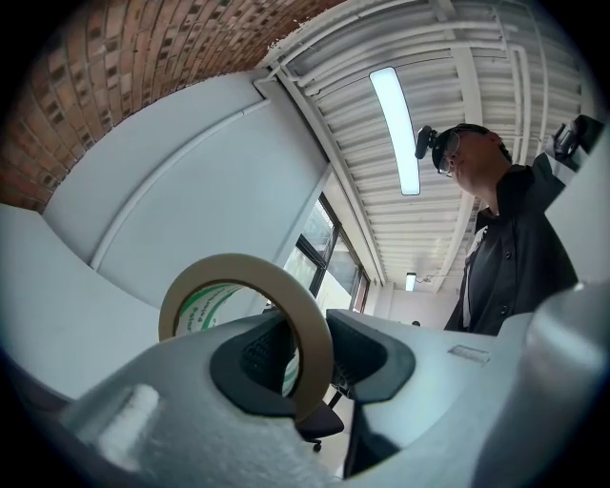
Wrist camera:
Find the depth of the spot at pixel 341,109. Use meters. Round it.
1.2 metres

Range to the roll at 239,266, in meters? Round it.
0.1 metres

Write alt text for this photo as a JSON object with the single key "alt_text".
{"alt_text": "Fisheye view from a gripper holding a roll of tape, with a person in glasses standing nearby under a white ceiling"}

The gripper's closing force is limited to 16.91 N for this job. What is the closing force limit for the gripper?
16.91 N

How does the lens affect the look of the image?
It gives strong fisheye distortion, with curved lines and dark corners.

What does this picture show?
A wide-angle view from a gripper holding a roll of tape between its dark jaws, with a person in dark clothing and a headband-like device standing to the right in a room with a white ribbed ceiling and a brick wall.

